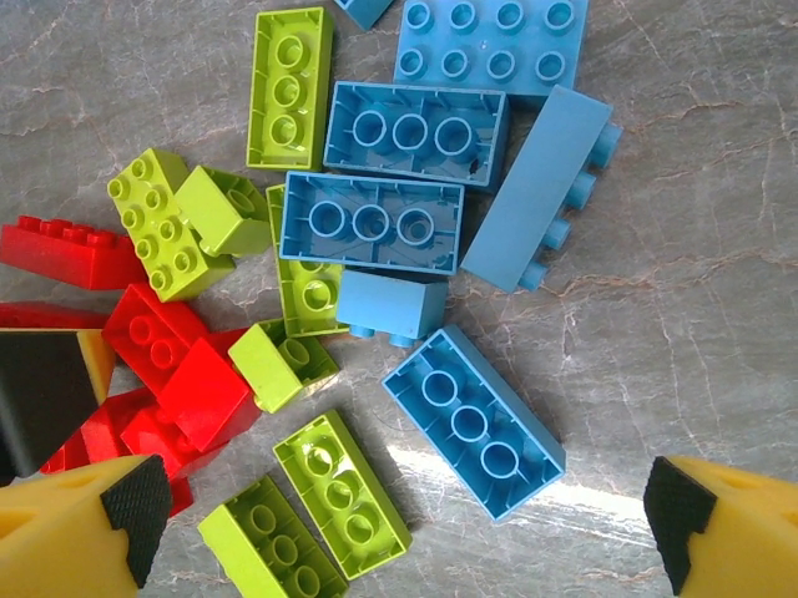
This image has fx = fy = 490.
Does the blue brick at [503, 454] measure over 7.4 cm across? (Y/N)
N

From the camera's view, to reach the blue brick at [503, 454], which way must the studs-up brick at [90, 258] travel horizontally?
right

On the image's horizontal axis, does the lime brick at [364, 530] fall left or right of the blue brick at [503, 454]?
left

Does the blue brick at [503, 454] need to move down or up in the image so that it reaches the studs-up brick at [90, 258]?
up

